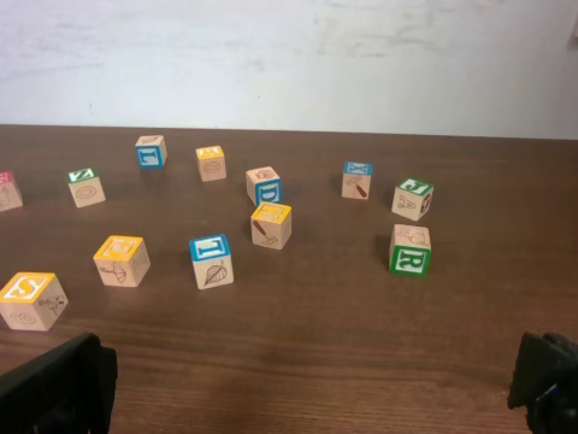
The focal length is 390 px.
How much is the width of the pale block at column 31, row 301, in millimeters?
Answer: 42 mm
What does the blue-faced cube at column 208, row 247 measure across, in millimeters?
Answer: 30 mm
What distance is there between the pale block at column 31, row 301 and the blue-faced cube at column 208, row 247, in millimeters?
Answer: 128 mm
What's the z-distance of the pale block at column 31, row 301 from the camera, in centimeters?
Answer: 27.0 cm
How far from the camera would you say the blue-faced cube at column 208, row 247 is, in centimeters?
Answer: 32.0 cm
